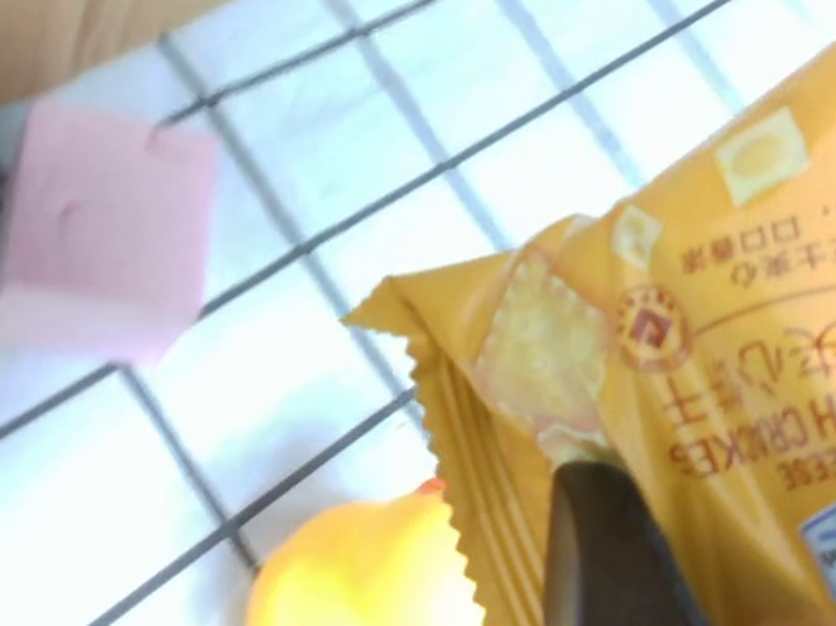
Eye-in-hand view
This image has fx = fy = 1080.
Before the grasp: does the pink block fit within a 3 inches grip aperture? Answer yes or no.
yes

